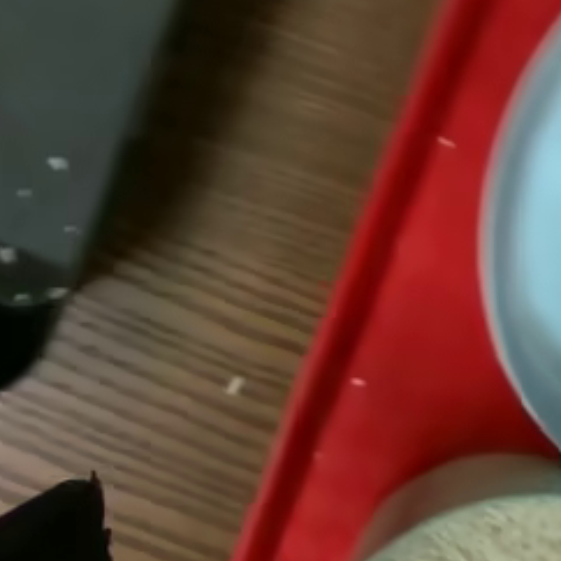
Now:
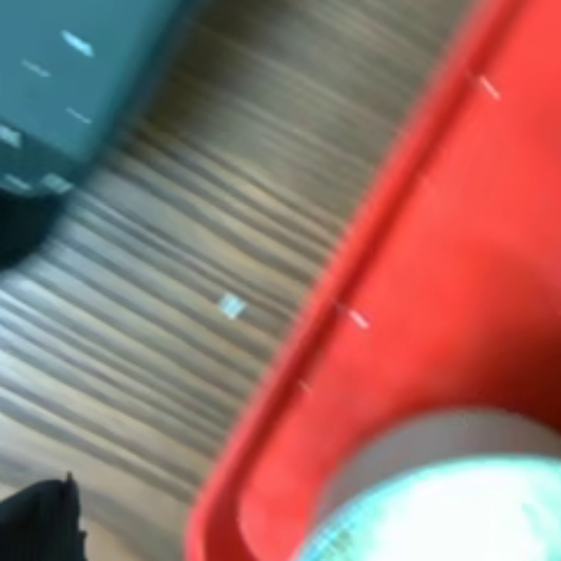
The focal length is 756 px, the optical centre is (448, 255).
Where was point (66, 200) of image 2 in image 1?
[65, 306]
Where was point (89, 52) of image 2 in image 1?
[71, 169]
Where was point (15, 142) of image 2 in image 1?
[16, 261]
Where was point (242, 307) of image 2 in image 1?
[243, 383]
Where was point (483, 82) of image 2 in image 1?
[438, 138]
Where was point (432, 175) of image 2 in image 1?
[406, 235]
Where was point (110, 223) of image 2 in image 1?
[113, 323]
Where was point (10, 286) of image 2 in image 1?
[29, 393]
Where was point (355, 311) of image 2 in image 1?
[353, 374]
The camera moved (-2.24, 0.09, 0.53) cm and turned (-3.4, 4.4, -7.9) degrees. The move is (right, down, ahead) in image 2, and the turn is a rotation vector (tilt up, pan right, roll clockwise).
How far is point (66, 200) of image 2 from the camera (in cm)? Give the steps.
Same point in image 1: (65, 306)
Lens distortion: small
Corrected for the turn = (65, 306) rotated by (3.4, -4.4, 7.9) degrees = (-11, 203)
Shift in x = -11 - 66 = -77 px
Pixels from centre = -11 - 448 = -459 px
Depth = (focal length * move right - pixels from centre * move ahead) / shift = (756 * (-2.24) - (-459) * 0.53) / (-77) = (-1693.44 - (-243.27)) / (-77) = -1450.17 / (-77) = 18.8 cm
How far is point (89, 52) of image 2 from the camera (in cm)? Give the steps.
Same point in image 1: (71, 169)
Lens distortion: small
Corrected for the turn = (71, 169) rotated by (3.4, -4.4, 7.9) degrees = (11, 61)
Shift in x = 11 - 89 = -78 px
Pixels from centre = 11 - 448 = -437 px
Depth = (focal length * move right - pixels from centre * move ahead) / shift = (756 * (-2.24) - (-437) * 0.53) / (-78) = (-1693.44 - (-231.61)) / (-78) = -1461.83 / (-78) = 18.7 cm
